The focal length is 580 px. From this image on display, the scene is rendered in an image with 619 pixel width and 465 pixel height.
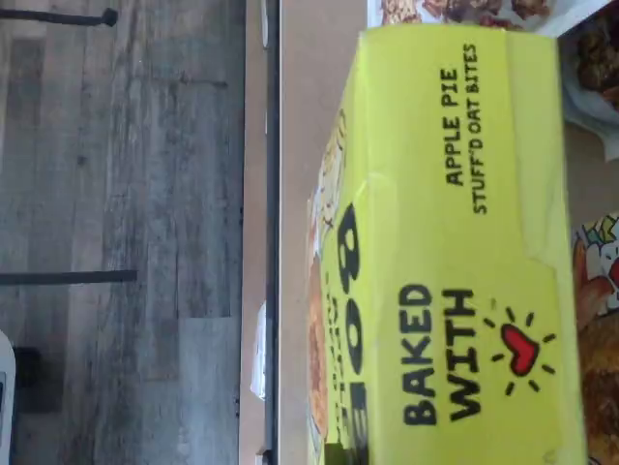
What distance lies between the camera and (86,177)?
0.998 m

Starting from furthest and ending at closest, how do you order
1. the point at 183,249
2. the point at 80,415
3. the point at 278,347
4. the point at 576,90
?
the point at 183,249, the point at 80,415, the point at 576,90, the point at 278,347

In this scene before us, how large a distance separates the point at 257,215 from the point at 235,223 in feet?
0.269

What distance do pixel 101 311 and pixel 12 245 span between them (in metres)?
0.180

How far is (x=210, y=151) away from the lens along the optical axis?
1.044 meters

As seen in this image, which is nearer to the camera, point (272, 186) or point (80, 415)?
point (272, 186)

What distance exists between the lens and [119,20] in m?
1.071

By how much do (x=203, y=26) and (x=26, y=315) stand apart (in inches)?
23.49

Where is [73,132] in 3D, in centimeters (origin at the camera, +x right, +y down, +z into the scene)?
(-42.0, -19.1, 101.2)

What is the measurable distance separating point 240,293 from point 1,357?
40.4 cm

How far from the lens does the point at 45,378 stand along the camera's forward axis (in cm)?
92.0

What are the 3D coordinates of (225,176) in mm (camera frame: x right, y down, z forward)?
(-164, -118, 1039)

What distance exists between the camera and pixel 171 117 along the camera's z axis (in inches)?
41.15

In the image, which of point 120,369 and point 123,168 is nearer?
point 120,369

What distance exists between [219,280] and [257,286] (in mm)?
98

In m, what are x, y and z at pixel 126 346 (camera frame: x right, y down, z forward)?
(-0.310, 0.167, 0.949)

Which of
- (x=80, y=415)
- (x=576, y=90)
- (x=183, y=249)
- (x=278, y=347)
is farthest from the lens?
(x=183, y=249)

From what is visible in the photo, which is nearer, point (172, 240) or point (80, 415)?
point (80, 415)

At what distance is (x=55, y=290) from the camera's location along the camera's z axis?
951 mm

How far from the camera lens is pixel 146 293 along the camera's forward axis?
3.191 ft

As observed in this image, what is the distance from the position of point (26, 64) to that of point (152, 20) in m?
0.233

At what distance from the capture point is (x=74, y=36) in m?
1.052

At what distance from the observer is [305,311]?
0.272 metres
